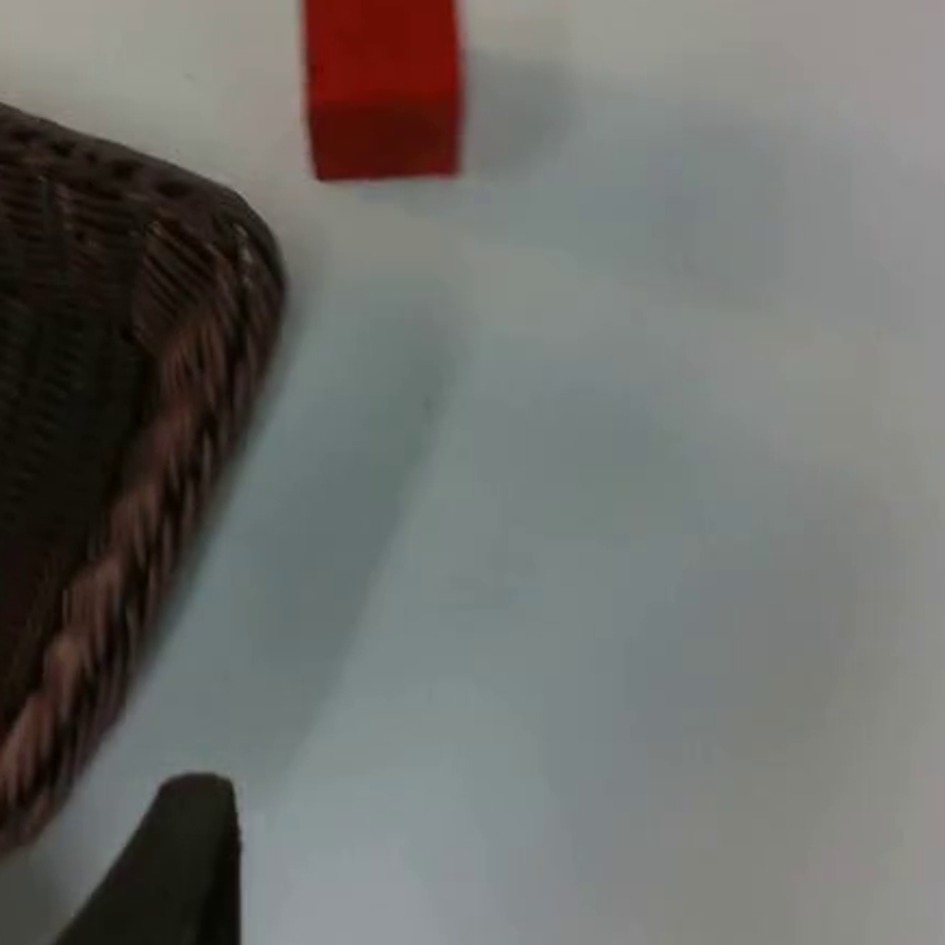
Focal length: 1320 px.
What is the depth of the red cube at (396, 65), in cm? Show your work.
True size ~ 4.7 cm
Edges: (304, 69), (460, 63)
Apparent size = sqrt((460 - 304)**2 + (69 - 63)**2) = 156 px
Distance = focal length * true size / apparent size = 1320 * 4.7 / 156 = 39.8 cm
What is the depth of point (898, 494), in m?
0.402
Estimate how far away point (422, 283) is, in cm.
43.1
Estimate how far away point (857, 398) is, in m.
0.410
